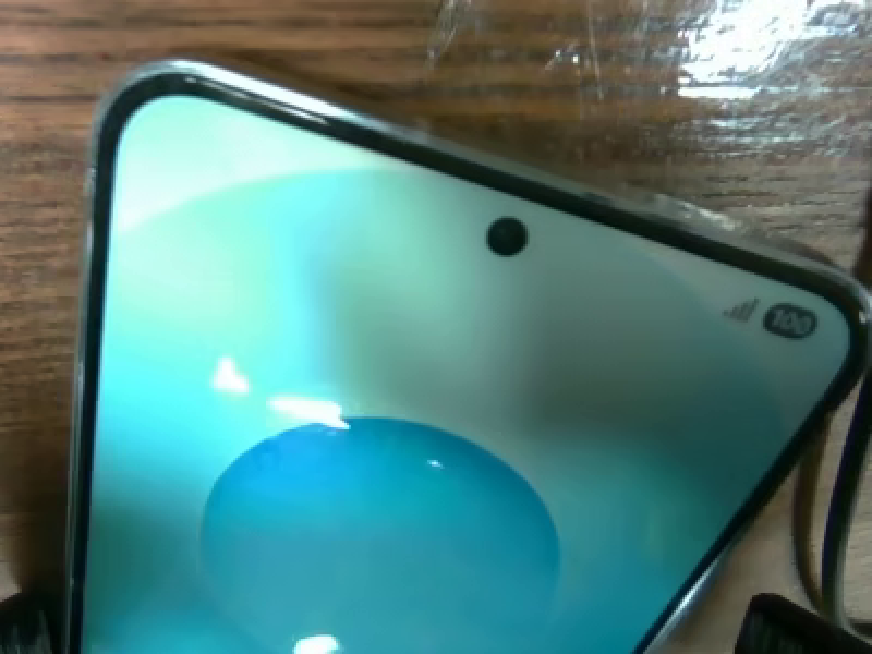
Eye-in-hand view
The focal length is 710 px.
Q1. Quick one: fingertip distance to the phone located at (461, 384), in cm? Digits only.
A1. 3.6

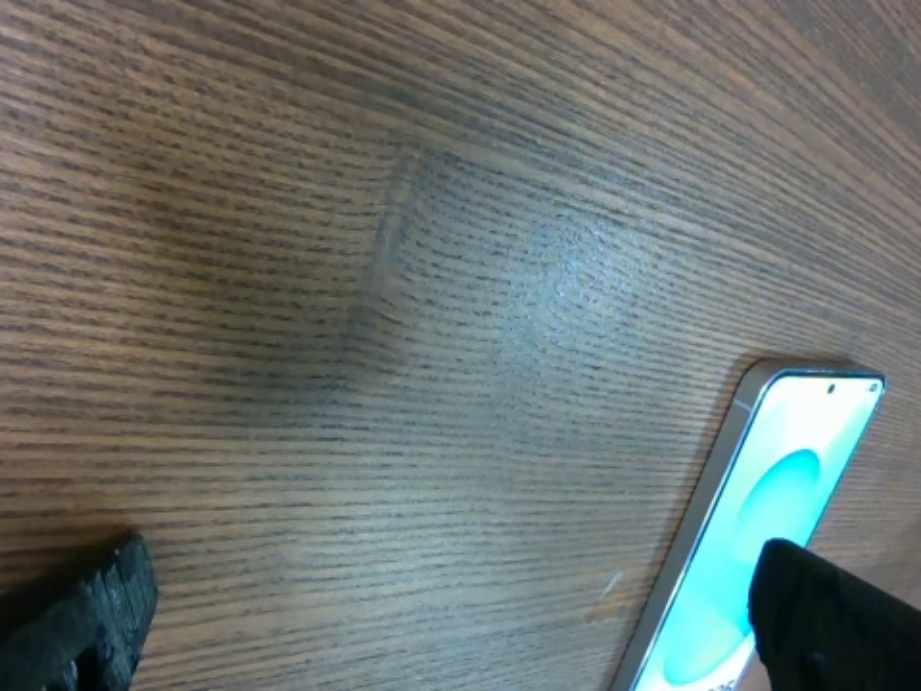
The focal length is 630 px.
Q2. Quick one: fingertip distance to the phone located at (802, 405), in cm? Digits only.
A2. 13.2

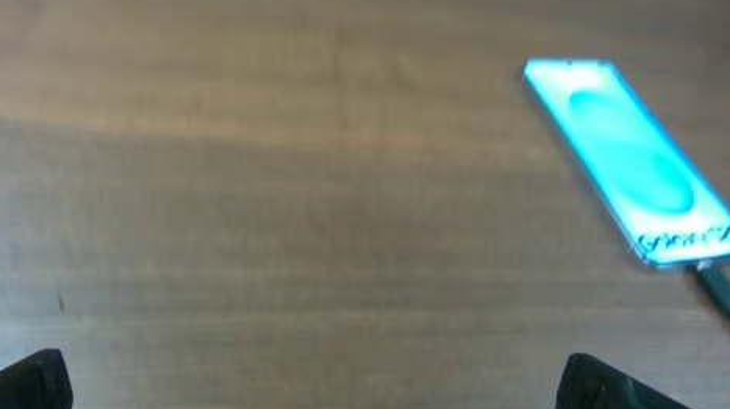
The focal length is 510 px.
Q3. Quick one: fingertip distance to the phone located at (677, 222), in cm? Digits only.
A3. 23.7

